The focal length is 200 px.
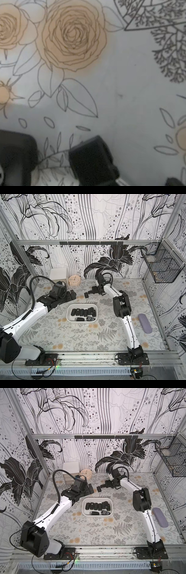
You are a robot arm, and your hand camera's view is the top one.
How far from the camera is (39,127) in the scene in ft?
0.371

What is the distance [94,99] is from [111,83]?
1.2cm

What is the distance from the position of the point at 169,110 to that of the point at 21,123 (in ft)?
0.261

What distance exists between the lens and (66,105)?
0.112 m

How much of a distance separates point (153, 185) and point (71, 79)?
0.064 m

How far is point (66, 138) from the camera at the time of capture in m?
0.112

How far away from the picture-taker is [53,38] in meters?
0.113

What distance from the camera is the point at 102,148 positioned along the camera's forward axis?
0.336 ft

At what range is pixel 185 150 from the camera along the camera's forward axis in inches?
4.21

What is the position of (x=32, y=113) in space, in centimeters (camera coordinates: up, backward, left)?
(-1.0, -11.4, 3.4)

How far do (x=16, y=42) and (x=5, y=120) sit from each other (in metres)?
0.043

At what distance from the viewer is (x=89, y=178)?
0.101 m

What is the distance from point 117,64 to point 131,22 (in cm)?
2.2

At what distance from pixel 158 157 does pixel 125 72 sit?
0.042 meters

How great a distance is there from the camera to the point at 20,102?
114mm

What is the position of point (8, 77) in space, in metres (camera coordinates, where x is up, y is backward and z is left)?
(0.008, -0.115, 0.050)

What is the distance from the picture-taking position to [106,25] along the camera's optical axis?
4.34 inches

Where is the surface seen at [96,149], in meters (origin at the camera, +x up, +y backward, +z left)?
(-0.025, -0.102, -0.001)
